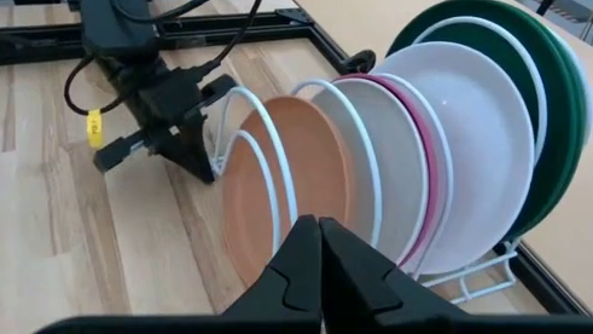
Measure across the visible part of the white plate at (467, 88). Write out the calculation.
True size ≈ 18.4 cm
Edges: (439, 43), (486, 251)
Size in the image = √((486 - 439)² + (251 - 43)²) = 213 px
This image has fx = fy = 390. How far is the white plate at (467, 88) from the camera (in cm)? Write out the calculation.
Depth = focal length × true size / size in the image = 390 × 18.4 / 213 = 33.7 cm
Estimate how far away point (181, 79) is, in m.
0.42
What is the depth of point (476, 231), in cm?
32.7
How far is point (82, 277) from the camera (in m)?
0.40
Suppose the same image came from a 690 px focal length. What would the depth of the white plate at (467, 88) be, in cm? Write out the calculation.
Depth = focal length × true size / size in the image = 690 × 18.4 / 213 = 59.6 cm
